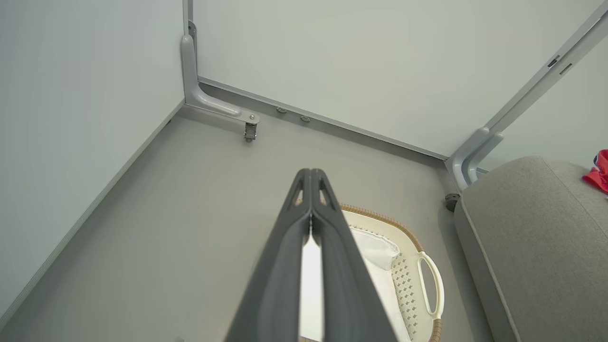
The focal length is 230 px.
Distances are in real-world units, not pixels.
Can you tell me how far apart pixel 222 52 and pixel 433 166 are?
87.1 centimetres

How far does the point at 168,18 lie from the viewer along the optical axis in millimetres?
450

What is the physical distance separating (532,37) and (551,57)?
3.82 inches

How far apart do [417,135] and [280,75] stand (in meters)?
0.51

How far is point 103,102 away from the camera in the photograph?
350 millimetres

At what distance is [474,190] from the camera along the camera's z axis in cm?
63.4

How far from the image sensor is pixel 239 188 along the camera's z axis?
0.60 m

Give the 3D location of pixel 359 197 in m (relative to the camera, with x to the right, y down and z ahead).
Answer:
(0.166, 0.103, 0.702)

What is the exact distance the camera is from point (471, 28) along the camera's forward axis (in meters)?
0.57

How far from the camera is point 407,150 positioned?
0.94m

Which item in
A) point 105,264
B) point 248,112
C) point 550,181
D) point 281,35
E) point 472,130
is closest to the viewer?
point 105,264

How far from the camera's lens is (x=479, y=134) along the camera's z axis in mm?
775

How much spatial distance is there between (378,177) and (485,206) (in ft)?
0.98

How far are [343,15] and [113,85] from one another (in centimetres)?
52.4

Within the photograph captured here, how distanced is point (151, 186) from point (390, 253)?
565mm

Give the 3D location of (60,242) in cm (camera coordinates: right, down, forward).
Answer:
(-38.1, 12.4, 33.5)

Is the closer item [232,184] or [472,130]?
[232,184]

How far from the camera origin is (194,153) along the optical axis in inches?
24.86

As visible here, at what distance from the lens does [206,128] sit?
70.4 centimetres

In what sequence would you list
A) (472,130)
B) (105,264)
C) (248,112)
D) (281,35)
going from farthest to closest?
(472,130)
(248,112)
(281,35)
(105,264)

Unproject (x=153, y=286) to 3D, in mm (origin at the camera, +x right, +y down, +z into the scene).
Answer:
(-278, 226, 409)

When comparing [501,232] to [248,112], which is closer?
[501,232]

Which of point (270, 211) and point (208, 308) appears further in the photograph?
point (270, 211)
